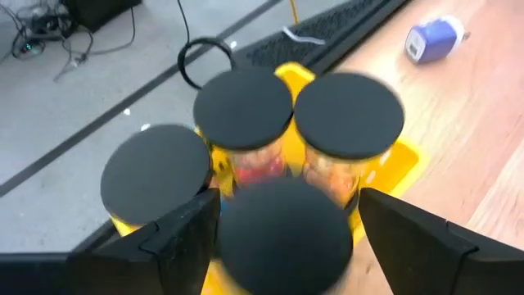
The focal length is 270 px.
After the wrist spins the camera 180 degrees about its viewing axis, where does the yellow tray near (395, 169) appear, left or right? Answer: left
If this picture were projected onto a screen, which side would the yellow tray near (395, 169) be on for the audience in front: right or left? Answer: right
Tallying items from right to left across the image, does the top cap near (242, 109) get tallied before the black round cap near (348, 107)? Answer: no
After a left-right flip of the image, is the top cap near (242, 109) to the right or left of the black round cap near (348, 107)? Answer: right
